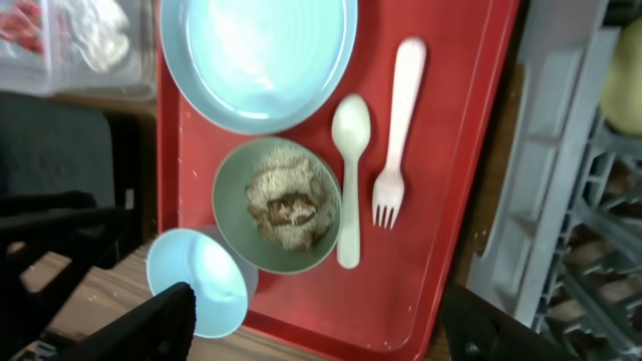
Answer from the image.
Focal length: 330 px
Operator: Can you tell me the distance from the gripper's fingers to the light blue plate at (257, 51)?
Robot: About 0.257 m.
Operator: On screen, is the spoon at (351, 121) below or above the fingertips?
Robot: In the camera image, the spoon at (351, 121) is above the fingertips.
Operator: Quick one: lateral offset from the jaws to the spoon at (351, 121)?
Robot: 0.027 m to the right or so.
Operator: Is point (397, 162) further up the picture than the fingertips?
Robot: Yes.
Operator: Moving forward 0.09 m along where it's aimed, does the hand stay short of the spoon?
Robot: Yes.
